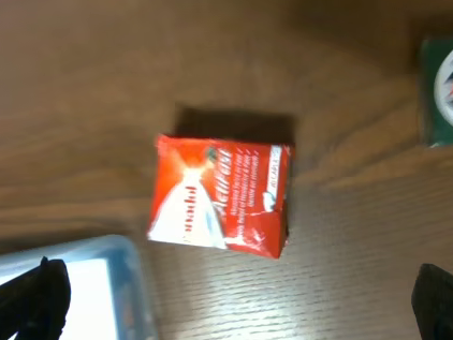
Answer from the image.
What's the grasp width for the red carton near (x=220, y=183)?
8.4cm
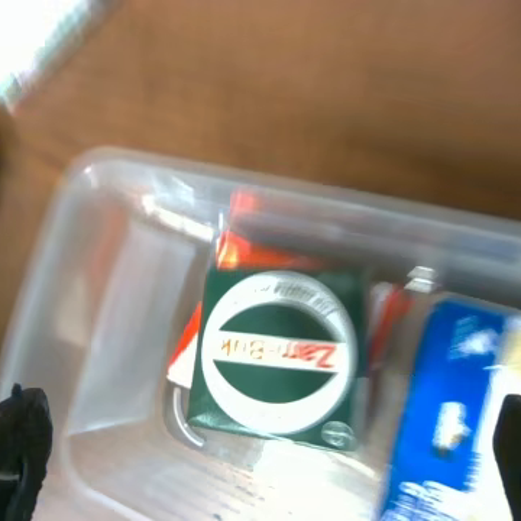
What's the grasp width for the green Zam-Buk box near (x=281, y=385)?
6.2cm
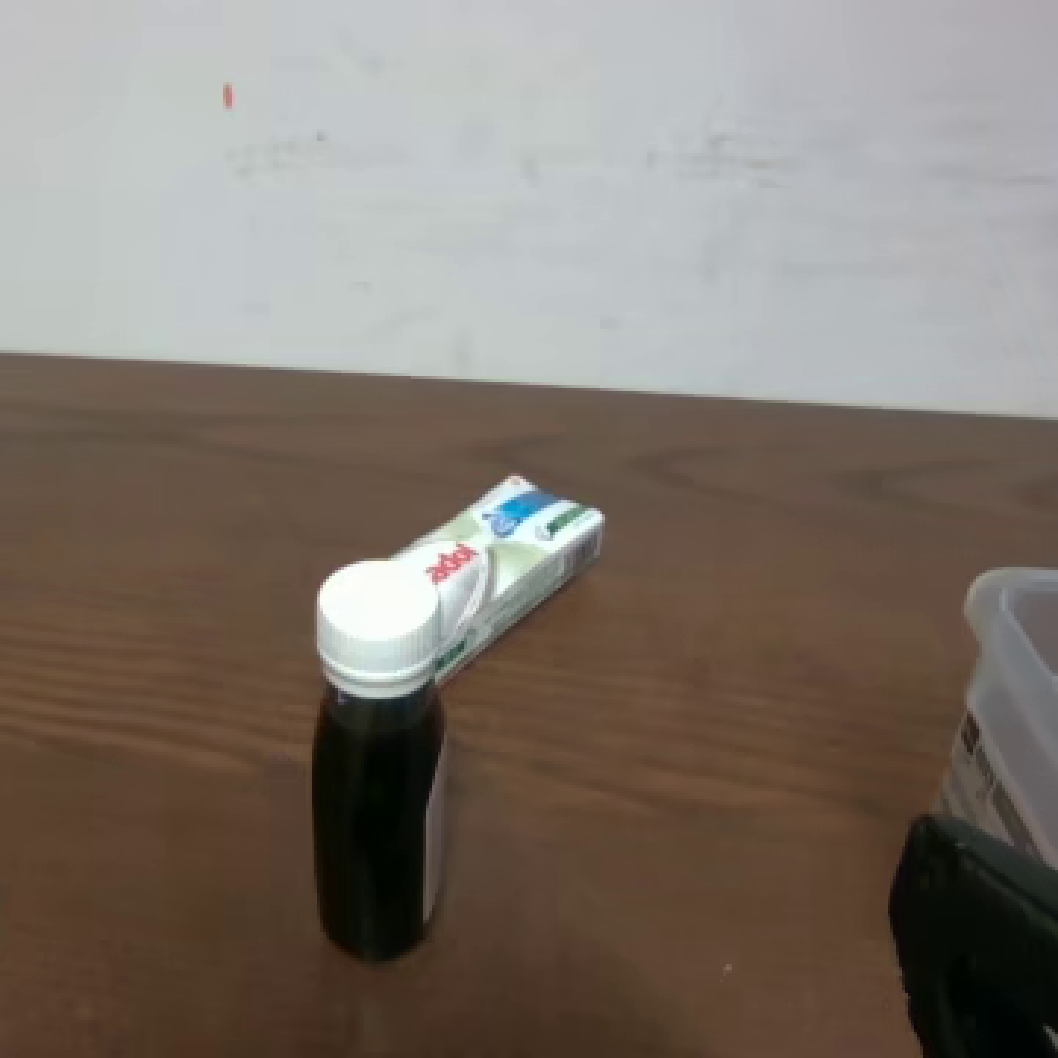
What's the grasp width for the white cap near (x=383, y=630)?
2.9cm
